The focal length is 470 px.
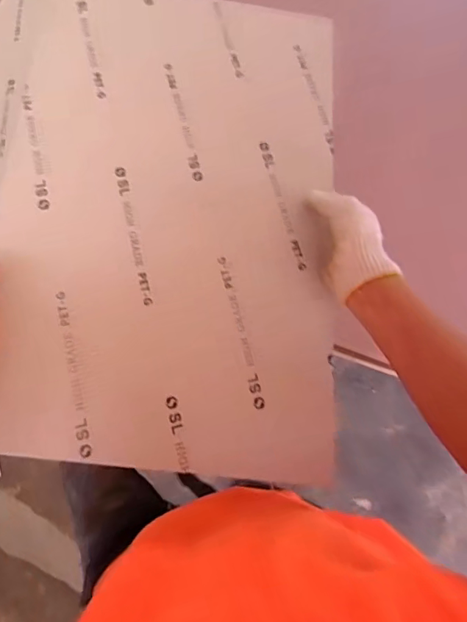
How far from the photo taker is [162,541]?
0.492m

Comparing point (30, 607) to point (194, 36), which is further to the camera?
point (30, 607)

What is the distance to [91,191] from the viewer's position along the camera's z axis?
51.9 centimetres

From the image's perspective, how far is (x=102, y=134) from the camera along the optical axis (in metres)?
0.536

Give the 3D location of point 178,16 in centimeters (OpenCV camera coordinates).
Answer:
(-7.3, -39.6, 57.8)

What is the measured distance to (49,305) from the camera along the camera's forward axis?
485 mm

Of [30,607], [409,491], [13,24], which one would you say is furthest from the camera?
[409,491]

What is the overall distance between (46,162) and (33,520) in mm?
1152

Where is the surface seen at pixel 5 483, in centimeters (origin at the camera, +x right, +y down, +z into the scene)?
(-63.9, 47.3, 132.0)

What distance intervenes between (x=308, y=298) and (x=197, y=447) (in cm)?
20.3

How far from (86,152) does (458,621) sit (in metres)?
0.512

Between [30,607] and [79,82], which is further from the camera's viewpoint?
[30,607]

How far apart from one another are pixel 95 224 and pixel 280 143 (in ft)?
0.839

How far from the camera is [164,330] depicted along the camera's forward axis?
51.5 cm

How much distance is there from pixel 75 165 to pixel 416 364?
42.1 centimetres

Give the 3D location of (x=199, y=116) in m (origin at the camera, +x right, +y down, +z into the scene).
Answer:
(-0.043, -0.248, 0.570)

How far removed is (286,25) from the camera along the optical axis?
0.631 m

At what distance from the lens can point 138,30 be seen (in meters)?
0.563

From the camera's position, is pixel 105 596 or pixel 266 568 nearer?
pixel 266 568

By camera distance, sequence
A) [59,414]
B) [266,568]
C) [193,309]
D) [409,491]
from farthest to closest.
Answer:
1. [409,491]
2. [193,309]
3. [59,414]
4. [266,568]

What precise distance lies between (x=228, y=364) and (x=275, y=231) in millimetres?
167

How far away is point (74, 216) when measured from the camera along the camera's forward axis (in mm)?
510

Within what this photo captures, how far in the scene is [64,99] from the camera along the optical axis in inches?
20.89
